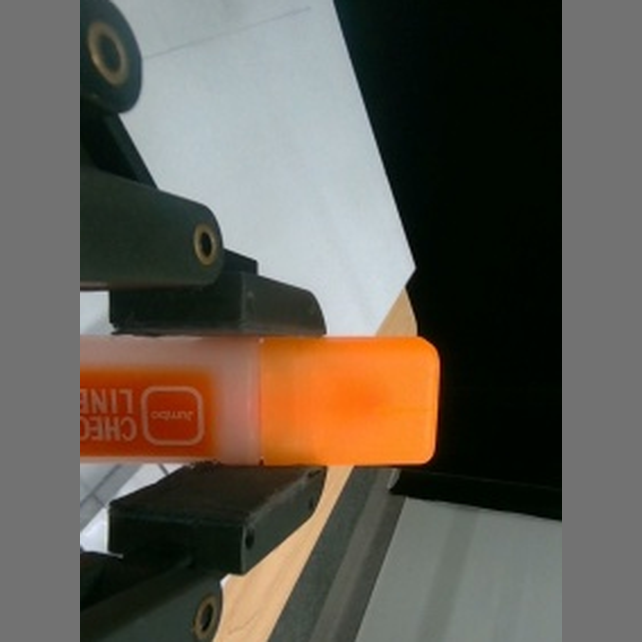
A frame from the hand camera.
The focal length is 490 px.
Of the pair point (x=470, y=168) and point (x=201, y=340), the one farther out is point (x=470, y=168).
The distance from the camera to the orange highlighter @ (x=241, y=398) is 3.6 inches.
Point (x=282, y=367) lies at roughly 3.7 inches from the camera.
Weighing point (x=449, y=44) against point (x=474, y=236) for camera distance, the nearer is point (x=449, y=44).
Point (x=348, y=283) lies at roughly 19.1 inches from the camera.
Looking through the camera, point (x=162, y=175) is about 12.1 inches away.
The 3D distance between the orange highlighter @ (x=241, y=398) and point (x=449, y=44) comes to 38.8 inches.
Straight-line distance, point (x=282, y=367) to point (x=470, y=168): 40.9 inches.
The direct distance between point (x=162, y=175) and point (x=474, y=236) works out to 37.2 inches.
